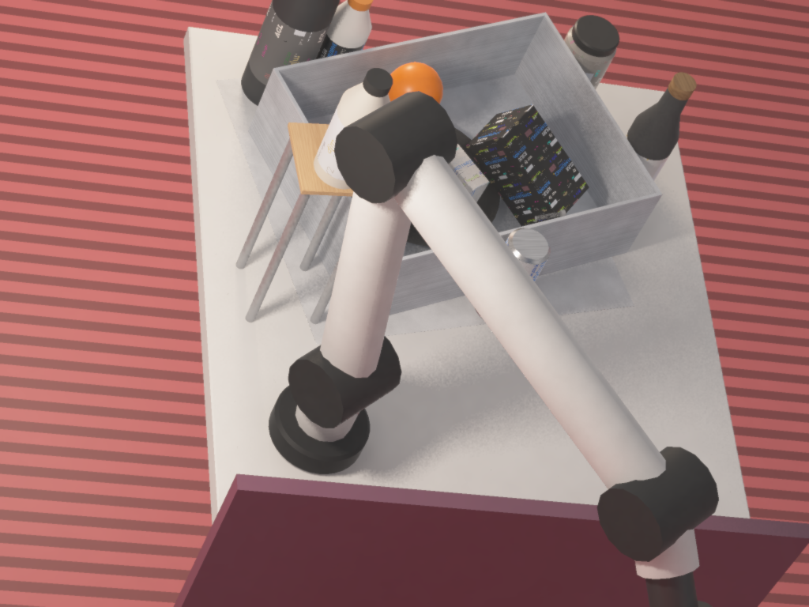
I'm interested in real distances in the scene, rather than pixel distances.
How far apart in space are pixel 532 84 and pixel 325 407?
2.300 feet

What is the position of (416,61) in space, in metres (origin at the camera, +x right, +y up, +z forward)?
(0.015, 0.302, 3.390)

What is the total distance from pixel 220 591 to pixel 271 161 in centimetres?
55.7

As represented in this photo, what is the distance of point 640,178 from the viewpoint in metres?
3.350

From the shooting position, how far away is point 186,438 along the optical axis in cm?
405.1

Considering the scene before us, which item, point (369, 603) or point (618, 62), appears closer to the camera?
point (369, 603)

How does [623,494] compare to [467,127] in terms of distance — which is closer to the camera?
[623,494]

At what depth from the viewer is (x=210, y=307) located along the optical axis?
10.392 feet

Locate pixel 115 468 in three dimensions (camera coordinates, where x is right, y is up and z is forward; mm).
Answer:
(-423, -241, 3982)

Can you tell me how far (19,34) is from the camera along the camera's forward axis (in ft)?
14.490

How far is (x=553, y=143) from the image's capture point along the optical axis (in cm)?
333.4

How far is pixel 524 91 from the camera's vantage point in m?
3.524

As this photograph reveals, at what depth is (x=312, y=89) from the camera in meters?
3.327

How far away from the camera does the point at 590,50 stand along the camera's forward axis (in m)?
3.408

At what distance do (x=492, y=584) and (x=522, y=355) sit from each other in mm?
434

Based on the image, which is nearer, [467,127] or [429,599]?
[429,599]

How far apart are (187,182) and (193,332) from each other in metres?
0.292
